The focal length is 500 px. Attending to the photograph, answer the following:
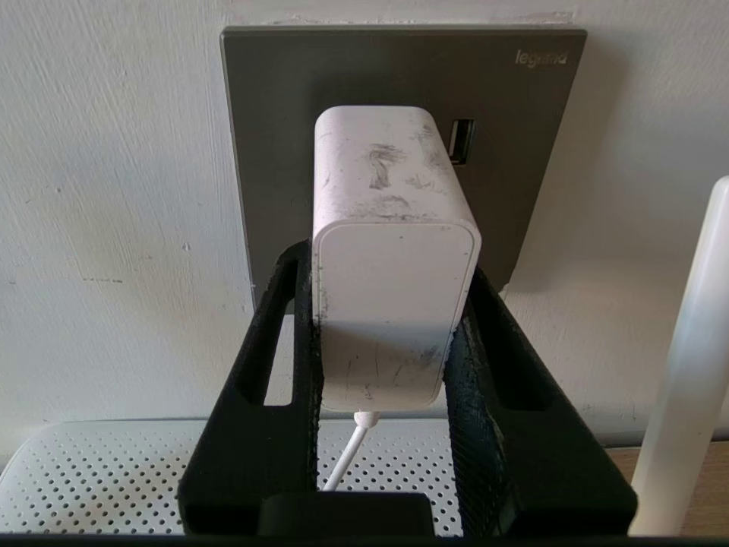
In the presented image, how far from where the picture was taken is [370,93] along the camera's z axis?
0.12m

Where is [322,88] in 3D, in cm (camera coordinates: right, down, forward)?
(-1.1, -4.5, 12.3)

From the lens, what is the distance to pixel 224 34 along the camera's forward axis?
0.369 feet

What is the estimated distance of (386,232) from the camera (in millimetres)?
88

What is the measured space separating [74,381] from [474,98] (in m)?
0.18

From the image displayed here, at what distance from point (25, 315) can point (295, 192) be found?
110 millimetres

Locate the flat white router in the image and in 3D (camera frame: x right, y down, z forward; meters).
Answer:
[98,479], at (-0.105, 0.080, 0.188)

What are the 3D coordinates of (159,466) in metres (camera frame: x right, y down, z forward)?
(-0.083, 0.077, 0.193)

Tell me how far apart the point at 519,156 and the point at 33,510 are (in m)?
0.21

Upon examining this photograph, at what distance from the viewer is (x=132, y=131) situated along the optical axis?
0.13m

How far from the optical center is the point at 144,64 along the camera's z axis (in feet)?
0.40

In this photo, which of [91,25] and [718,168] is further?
[718,168]

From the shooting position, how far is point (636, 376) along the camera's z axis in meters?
0.22

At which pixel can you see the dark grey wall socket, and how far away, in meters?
(401, 84), 0.125 meters

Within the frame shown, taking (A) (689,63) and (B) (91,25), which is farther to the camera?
(A) (689,63)

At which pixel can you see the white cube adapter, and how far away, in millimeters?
(392, 250), 90 millimeters

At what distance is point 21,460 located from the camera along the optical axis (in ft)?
0.63

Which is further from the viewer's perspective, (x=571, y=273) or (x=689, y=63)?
(x=571, y=273)

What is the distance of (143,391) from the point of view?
196 mm

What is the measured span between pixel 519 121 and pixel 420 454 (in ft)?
0.43
